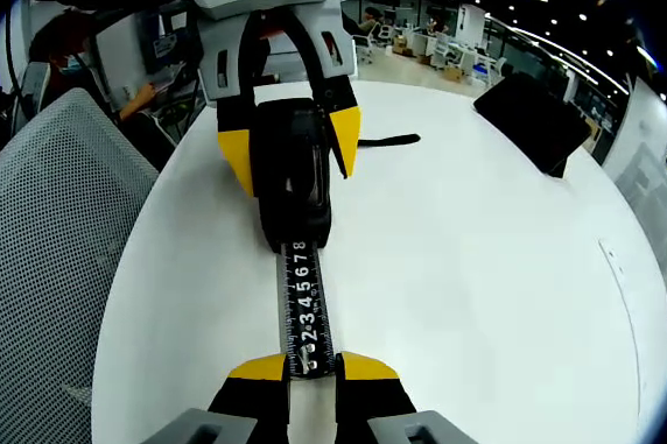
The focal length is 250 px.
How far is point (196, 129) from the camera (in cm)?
31.5
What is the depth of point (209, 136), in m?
0.295
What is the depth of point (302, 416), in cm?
10.8
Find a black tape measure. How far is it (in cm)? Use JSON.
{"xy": [307, 322], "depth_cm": 12.9}
